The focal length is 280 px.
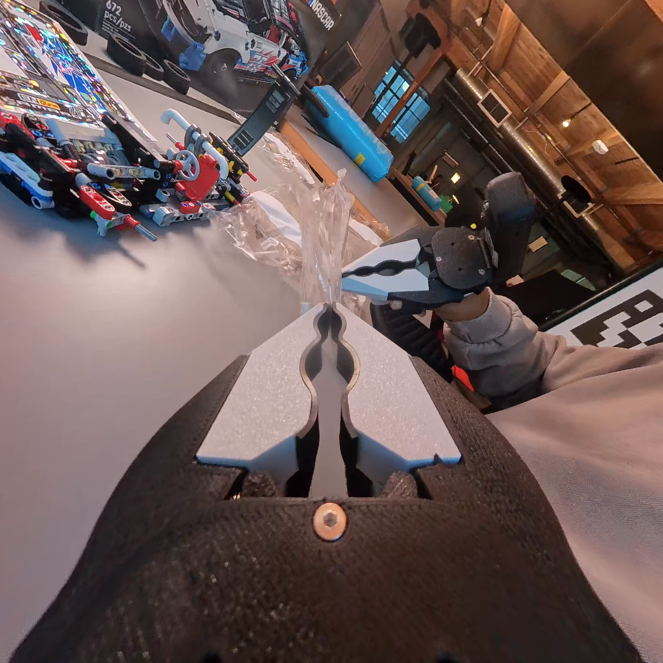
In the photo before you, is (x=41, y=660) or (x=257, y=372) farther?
(x=257, y=372)

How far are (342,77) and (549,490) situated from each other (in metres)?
3.352

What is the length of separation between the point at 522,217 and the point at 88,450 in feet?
0.968

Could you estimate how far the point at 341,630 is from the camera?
0.039 meters

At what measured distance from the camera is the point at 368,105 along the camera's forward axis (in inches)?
134.89

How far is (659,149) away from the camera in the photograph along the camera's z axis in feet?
8.849

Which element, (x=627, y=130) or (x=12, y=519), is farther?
(x=627, y=130)

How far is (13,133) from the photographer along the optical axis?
6.73 inches

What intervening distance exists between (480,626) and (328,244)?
5.25 inches

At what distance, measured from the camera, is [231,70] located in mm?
533

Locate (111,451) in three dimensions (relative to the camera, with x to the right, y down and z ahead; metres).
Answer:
(-0.109, 0.059, 0.137)

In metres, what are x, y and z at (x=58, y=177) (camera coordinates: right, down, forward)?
(-0.175, -0.099, 0.179)

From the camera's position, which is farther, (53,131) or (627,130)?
(627,130)

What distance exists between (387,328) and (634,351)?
10.92 inches

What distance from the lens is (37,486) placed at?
0.378 feet

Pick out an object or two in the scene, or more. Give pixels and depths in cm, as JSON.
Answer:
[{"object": "glossy sticker sheet", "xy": [46, 71], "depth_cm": 27.0}, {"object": "box", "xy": [215, 39], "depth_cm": 47.9}]

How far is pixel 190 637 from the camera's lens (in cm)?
3.8

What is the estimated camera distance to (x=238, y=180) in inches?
13.69
